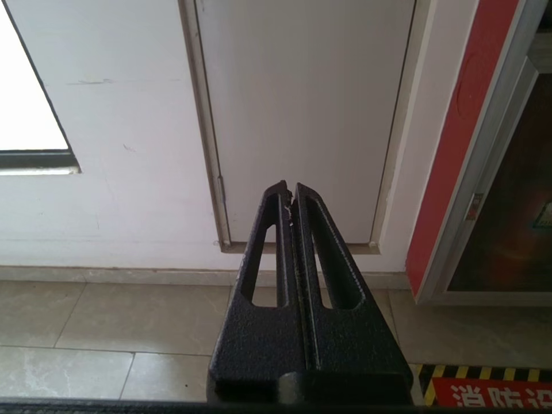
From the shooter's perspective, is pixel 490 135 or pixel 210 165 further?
pixel 210 165

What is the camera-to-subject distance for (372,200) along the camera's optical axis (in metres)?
1.223

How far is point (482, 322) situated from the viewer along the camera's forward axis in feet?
4.284

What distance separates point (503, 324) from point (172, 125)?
4.149 feet

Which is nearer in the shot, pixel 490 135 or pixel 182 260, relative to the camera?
pixel 490 135

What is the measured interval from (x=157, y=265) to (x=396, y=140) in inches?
37.85

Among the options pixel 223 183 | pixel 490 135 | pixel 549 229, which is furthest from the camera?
pixel 223 183

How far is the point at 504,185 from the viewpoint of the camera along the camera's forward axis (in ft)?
2.961

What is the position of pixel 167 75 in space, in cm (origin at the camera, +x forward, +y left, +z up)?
(94.3, 27.6, 33.7)

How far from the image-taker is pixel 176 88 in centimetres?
96.5

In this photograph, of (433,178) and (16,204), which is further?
(16,204)

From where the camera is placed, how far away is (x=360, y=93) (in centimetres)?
99.4

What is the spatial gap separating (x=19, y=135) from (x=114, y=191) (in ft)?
1.150

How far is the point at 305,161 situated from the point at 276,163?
0.085 metres

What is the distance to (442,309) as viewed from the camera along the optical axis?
4.430 feet

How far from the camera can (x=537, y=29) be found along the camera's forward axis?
27.26 inches

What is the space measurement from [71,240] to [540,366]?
164.1 centimetres

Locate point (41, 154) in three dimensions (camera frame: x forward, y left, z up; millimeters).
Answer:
(1184, 768, 170)

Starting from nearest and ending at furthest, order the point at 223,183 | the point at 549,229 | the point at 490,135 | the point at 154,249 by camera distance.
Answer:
1. the point at 490,135
2. the point at 549,229
3. the point at 223,183
4. the point at 154,249

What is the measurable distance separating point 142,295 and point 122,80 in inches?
32.64

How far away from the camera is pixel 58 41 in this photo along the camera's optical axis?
2.938 feet

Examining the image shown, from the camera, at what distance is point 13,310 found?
4.579ft

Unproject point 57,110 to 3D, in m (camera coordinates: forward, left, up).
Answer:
(1.013, 0.610, 0.270)
